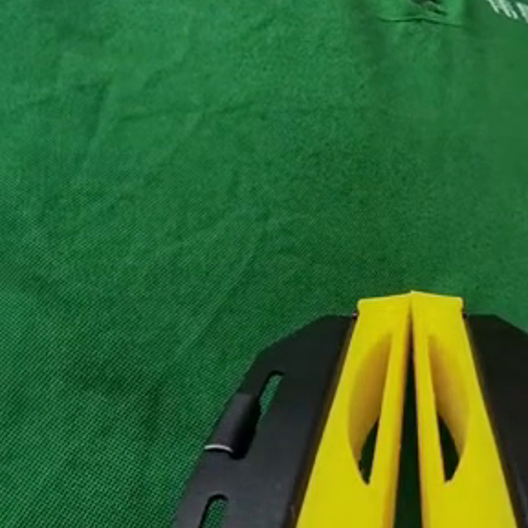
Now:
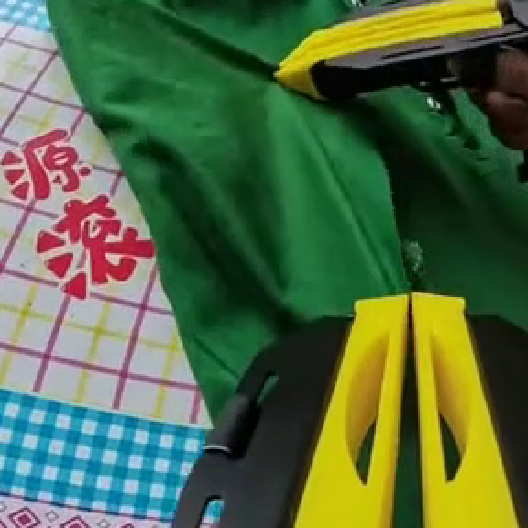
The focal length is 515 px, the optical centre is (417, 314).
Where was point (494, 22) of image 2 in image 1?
moved
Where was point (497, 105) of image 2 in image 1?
moved
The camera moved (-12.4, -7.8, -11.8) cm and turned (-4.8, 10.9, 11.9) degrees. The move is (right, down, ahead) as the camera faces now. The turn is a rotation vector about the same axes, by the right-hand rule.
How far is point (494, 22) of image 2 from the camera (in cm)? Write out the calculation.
Same point in image 1: it moved, so can't triangulate
Estimated depth ≈ 21.8 cm
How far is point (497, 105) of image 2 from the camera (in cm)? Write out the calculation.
Same point in image 1: it moved, so can't triangulate
Estimated depth ≈ 24.7 cm
